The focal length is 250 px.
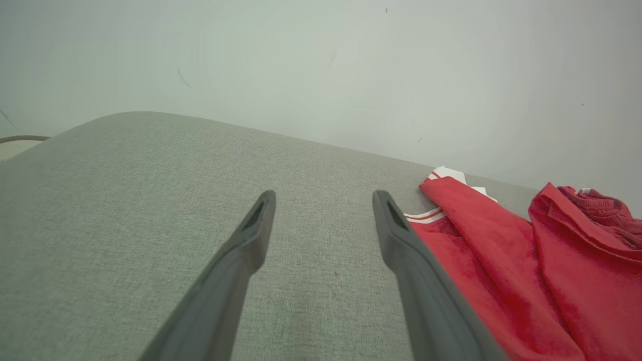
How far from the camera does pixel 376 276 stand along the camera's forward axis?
19.2 cm

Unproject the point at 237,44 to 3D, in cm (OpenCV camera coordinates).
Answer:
(-15.7, -25.3, 47.4)

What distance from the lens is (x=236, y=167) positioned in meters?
0.274

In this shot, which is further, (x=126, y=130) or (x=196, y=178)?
(x=126, y=130)

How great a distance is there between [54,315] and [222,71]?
47.2cm

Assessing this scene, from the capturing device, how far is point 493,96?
0.535 m

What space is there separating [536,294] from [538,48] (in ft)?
1.804

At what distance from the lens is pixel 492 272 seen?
0.190 metres

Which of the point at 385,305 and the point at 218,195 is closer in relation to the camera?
the point at 385,305

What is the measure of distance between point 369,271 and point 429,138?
47.5cm

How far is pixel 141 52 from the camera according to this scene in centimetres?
47.5

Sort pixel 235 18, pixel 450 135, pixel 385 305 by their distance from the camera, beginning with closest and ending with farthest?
pixel 385 305, pixel 235 18, pixel 450 135

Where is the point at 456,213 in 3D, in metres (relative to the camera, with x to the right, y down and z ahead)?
(0.140, 0.040, 0.245)

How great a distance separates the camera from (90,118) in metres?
0.533

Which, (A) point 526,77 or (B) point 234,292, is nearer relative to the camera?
(B) point 234,292

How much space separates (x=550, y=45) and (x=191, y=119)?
28.55 inches

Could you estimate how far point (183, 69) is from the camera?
494 millimetres

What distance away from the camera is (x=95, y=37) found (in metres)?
0.458

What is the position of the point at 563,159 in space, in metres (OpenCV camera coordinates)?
(0.647, -0.038, 0.615)

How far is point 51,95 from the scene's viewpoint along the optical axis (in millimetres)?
505

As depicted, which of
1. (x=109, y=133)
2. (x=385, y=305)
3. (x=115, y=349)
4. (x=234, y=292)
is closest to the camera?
(x=234, y=292)

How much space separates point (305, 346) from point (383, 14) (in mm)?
529

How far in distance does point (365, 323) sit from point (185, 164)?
8.98 inches
